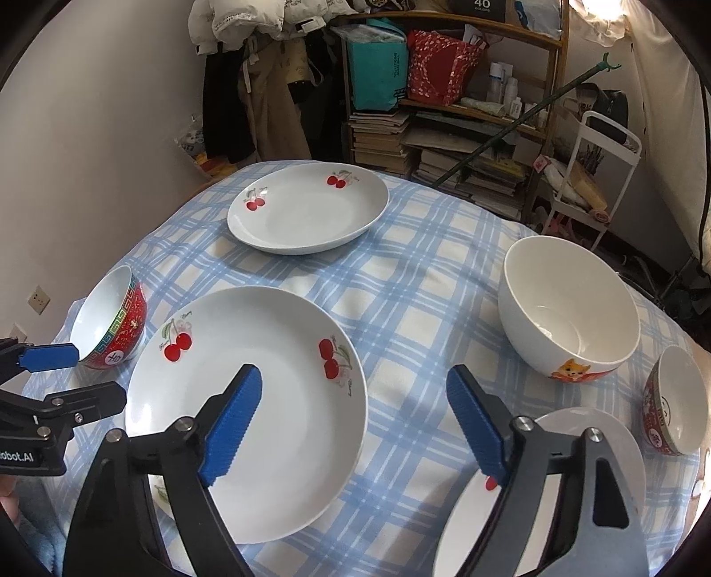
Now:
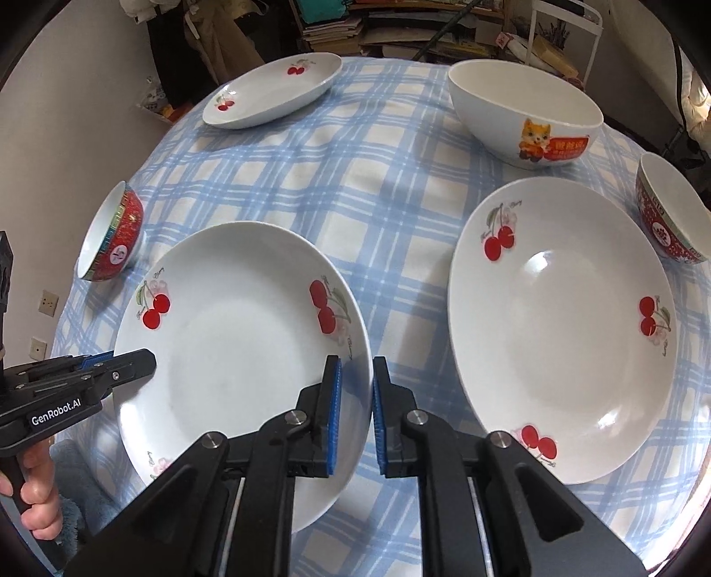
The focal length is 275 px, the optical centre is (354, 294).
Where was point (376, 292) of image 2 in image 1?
[376, 505]
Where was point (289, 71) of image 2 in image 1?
[329, 180]
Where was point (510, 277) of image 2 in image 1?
hidden
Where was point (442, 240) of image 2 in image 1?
[449, 465]
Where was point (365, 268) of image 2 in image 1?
[371, 482]
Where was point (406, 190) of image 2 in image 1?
[428, 406]
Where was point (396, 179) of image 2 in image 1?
[420, 392]
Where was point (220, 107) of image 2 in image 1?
[249, 204]
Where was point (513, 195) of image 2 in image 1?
hidden
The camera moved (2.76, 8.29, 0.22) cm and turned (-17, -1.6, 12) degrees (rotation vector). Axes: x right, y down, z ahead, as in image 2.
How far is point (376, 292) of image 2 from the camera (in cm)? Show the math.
Same point in image 1: (376, 505)
Lens distortion: too large to triangulate
Depth by eye ≈ 16.3 cm
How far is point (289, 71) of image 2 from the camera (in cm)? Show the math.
Same point in image 1: (329, 180)
Lens distortion: too large to triangulate
Depth by eye ≈ 29.4 cm
